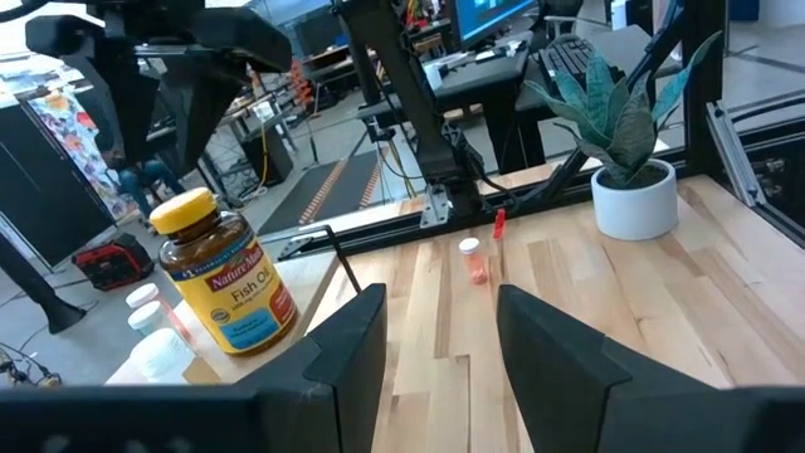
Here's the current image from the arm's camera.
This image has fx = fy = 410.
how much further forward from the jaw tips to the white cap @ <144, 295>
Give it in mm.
234 mm

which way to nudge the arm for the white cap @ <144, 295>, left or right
left

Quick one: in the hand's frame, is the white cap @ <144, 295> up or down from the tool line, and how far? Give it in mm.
129 mm down

